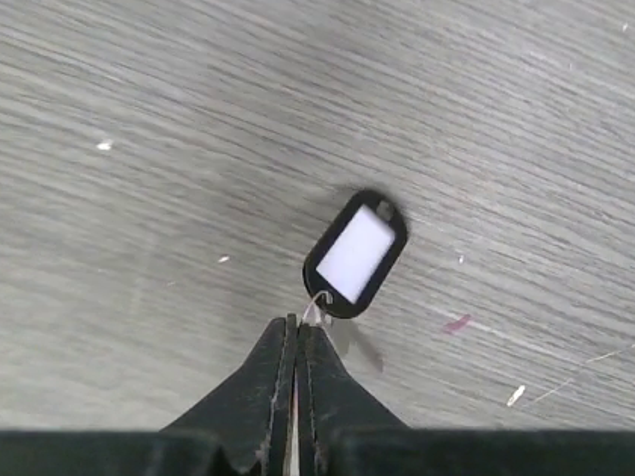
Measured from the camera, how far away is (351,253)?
186mm

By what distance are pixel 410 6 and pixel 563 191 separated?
74 mm

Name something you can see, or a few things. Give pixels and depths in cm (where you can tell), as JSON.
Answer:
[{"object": "grey wood tabletop", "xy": [49, 105], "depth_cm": 17.4}, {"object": "white window", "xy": [357, 254]}]

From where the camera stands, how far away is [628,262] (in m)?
0.20

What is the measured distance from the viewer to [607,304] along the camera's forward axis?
19.9cm

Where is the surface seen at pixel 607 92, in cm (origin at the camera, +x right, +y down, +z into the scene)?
(8.9, -4.4, 18.4)

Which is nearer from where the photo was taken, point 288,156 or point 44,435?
point 44,435

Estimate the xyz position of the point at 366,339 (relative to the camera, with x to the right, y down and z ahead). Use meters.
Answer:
(0.016, 0.034, 0.195)

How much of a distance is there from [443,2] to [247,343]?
0.12 meters

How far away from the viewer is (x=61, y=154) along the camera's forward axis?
17.7cm

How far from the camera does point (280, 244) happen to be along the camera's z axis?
18.7cm

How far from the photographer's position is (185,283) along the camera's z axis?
187 millimetres

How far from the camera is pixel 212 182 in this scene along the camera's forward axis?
0.18 m

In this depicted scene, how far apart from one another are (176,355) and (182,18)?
0.10 m

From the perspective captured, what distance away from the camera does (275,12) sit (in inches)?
6.81

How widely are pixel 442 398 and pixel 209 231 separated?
97mm

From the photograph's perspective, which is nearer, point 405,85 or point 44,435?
point 44,435
